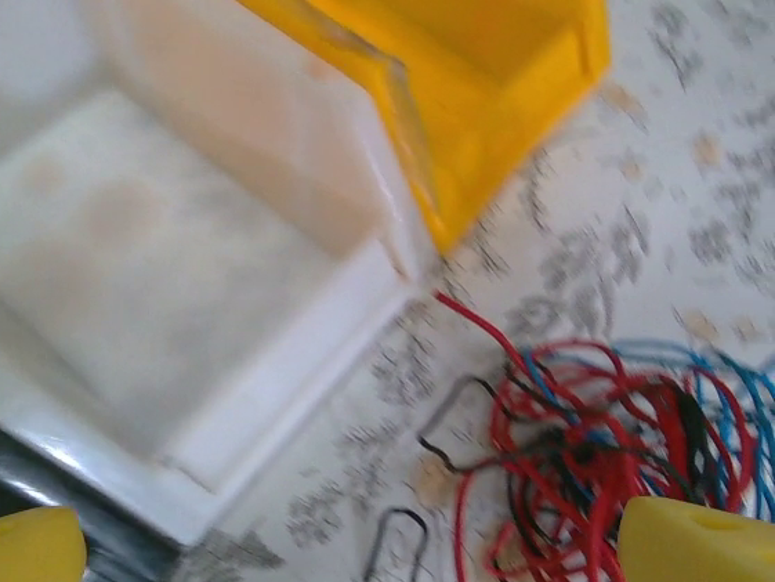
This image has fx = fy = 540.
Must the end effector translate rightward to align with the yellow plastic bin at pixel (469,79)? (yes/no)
yes
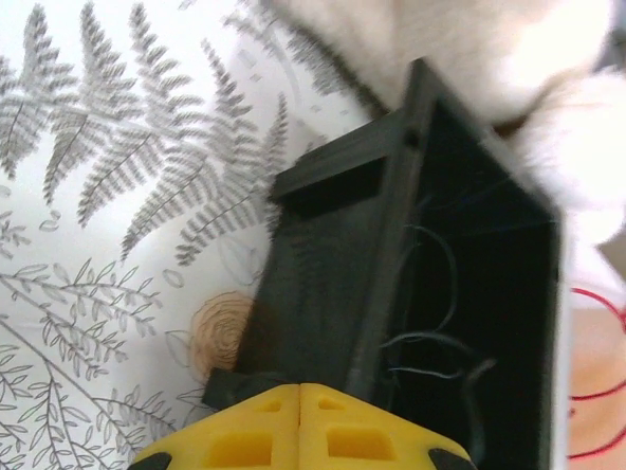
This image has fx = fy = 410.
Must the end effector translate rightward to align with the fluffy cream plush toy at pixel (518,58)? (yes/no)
yes
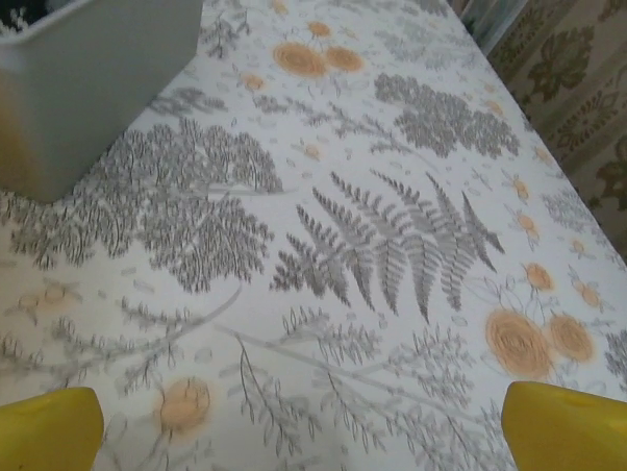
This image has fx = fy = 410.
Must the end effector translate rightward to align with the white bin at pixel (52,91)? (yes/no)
no
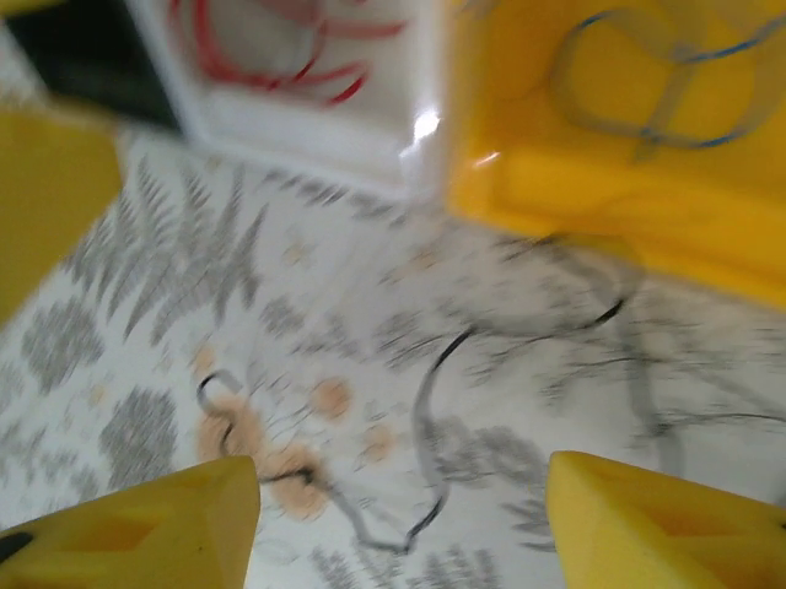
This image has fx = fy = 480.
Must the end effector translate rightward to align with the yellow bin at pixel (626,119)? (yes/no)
yes
